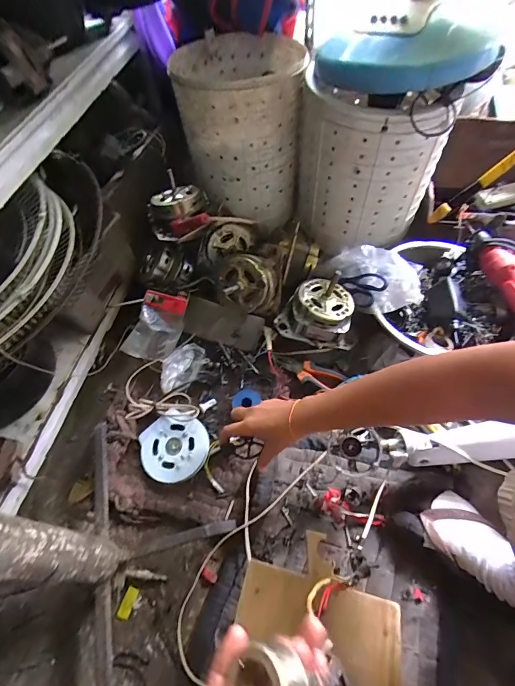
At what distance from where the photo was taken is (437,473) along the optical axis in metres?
0.602

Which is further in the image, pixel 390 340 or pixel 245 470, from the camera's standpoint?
pixel 390 340

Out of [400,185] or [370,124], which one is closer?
[370,124]

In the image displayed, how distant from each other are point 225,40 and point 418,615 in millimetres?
1064

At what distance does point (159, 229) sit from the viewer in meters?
0.781

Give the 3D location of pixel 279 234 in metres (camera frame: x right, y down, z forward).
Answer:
(0.048, -0.239, 0.796)

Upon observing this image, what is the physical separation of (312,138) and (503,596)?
2.675ft

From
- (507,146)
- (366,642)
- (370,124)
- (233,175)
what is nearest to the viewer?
(366,642)

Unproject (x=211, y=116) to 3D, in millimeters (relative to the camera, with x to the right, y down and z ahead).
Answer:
(-87, -432, 687)

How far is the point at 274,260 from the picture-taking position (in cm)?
75.0

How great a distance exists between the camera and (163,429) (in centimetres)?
66.9

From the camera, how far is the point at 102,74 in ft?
2.138

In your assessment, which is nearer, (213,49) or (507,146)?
(213,49)

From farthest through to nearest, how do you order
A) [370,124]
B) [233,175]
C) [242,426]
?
1. [233,175]
2. [370,124]
3. [242,426]

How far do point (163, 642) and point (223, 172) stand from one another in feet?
2.765

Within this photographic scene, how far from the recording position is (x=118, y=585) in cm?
53.9

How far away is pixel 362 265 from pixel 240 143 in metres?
0.349

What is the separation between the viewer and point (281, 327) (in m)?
0.732

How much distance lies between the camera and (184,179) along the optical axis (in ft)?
3.300

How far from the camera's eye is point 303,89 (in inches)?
25.97

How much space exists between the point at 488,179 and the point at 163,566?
3.268ft

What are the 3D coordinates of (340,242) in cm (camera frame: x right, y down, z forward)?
(19.6, -23.7, 84.8)

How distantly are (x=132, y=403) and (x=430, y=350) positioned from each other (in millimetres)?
568
